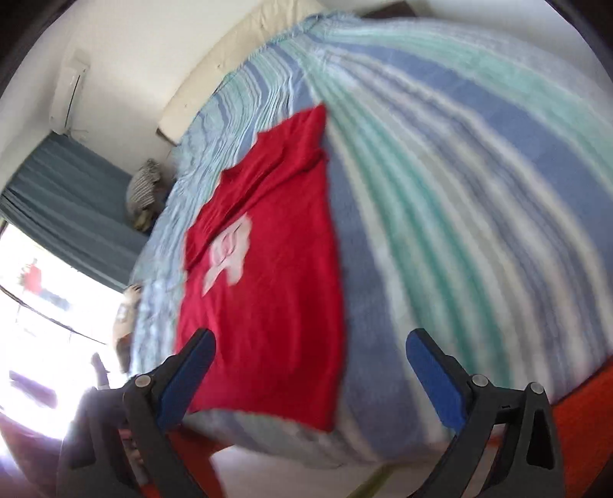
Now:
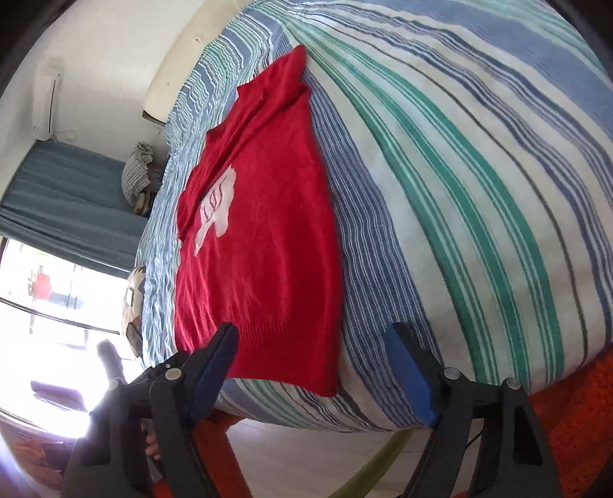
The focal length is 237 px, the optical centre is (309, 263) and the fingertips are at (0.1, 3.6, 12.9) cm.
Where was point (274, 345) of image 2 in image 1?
[279, 388]
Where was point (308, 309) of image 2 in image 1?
[313, 363]
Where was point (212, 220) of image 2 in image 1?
[224, 264]
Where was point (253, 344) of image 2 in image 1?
[259, 385]
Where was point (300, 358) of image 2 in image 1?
[302, 400]
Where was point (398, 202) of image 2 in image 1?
[396, 285]
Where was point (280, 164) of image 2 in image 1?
[296, 228]
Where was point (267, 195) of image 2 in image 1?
[282, 257]
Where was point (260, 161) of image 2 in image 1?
[277, 220]
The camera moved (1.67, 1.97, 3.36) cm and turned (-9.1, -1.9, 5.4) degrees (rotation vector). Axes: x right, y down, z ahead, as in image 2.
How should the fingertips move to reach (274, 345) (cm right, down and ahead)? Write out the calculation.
Match in image 1: (279, 388)
Lens distortion: noticeable, but triangulation still works here
With the camera's turn undone = (279, 388) rotated by (9.1, 1.9, -5.4) degrees = (298, 345)
Shift in x = 298 - 274 = 24 px
Pixels from centre = 298 - 309 = -11 px
Depth = (focal length × move right - pixels from centre × move ahead) / shift = (237 × 1.67 - (-11) × 3.36) / 24 = (395.79 - (-36.96)) / 24 = 432.75 / 24 = 18.0 cm
Right of the camera ≈ -2.8 cm
Down from the camera ≈ 6.6 cm
From the fingertips = (right, down, depth) - fingertips = (-2.8, 6.6, 18.0) - (0.1, 3.6, 12.9) = (-2.9, 3.0, 5.1) cm
Between the fingers? no
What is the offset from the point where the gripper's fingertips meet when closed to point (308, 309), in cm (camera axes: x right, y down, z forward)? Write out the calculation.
Match in image 1: (313, 363)
Lens distortion: small
With the camera's turn undone = (313, 363) rotated by (9.1, 1.9, -5.4) degrees = (328, 320)
Shift in x = 328 - 308 = 20 px
Pixels from centre = 328 - 309 = 19 px
Depth = (focal length × move right - pixels from centre × move ahead) / shift = (237 × 1.67 - 19 × 3.36) / 20 = (395.79 - 63.84) / 20 = 331.95 / 20 = 16.6 cm
Right of the camera = (x - centre x) × depth / focal length = (308 - 309) × 16.6 / 237 = -0.1 cm
Down from the camera = (y - centre y) × depth / focal length = (309 - 263) × 16.6 / 237 = 3.2 cm
From the fingertips = (right, down, depth) - fingertips = (-0.1, 3.2, 16.6) - (0.1, 3.6, 12.9) = (-0.2, -0.4, 3.7) cm
Between the fingers? no
